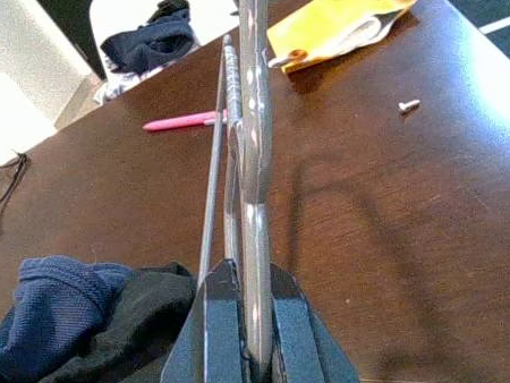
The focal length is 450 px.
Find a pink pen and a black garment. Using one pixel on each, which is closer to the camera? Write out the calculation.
Pink pen: at (166, 124), depth ≈ 50.5 cm
Black garment: at (141, 50), depth ≈ 88.3 cm
Comparison: 50.5 < 88.3
Closer: pink pen
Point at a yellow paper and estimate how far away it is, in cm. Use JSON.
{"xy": [353, 16], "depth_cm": 42.5}
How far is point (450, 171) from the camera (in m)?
0.255
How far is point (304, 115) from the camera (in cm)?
37.4
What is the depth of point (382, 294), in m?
0.227
